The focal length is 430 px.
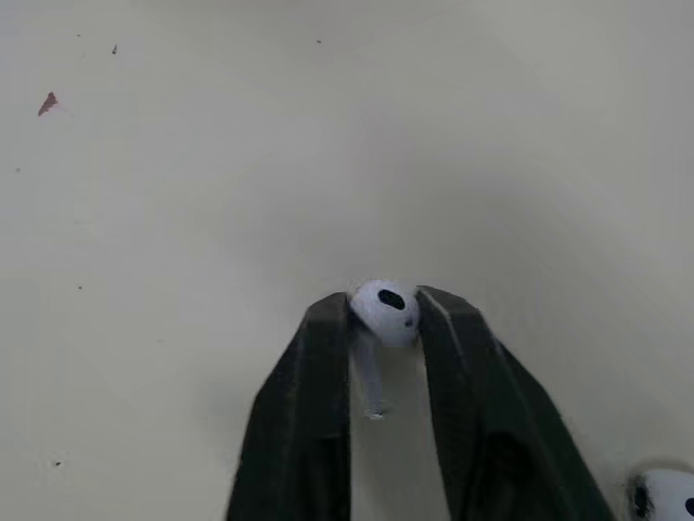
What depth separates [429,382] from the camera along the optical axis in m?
0.09

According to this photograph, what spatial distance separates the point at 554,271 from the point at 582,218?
0.02m

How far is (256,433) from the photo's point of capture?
0.204 ft

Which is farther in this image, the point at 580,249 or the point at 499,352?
the point at 580,249

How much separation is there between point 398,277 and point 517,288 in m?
0.03

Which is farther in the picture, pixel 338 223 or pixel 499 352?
pixel 338 223

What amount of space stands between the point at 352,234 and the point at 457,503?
6.0cm

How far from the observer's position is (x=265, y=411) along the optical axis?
65mm

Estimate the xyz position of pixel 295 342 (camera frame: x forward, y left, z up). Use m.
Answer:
(0.074, 0.009, -0.014)

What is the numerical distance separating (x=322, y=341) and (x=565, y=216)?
0.07 m

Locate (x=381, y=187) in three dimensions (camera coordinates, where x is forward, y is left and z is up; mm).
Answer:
(107, -8, 19)

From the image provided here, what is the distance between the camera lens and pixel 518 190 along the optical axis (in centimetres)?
10.6

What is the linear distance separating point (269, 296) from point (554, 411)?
63mm

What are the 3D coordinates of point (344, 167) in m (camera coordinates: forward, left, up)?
(0.108, 0.001, 0.024)

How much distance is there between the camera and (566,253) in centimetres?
10.3

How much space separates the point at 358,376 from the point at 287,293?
0.082 feet

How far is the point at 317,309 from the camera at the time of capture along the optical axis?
8.3 cm

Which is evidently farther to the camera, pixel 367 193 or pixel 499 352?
pixel 367 193

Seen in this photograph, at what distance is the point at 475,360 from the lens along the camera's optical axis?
0.222 feet

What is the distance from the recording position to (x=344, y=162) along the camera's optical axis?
0.11 metres

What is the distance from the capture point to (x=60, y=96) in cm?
11.6
